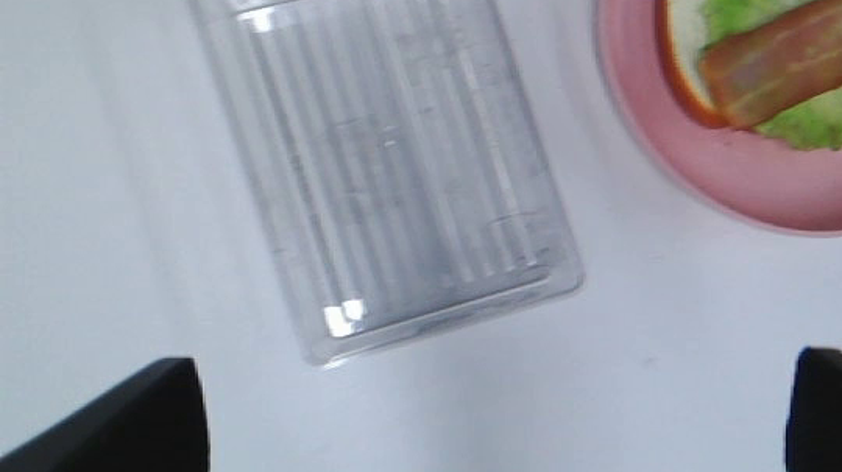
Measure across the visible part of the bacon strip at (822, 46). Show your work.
Real span ~ 4.4 cm
Opposite edges: (803, 5), (841, 85)
Span in pixels = sqrt((841 - 803)**2 + (85 - 5)**2) = 89 px
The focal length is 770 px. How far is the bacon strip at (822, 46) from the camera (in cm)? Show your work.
Distance from the camera = focal length * real span / span in pixels = 770 * 4.4 / 89 = 38.1 cm
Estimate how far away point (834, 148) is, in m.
0.392
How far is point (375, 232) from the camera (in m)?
0.392
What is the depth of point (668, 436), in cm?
39.8
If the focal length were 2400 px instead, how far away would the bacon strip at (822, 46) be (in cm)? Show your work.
Distance from the camera = focal length * real span / span in pixels = 2400 * 4.4 / 89 = 118.7 cm
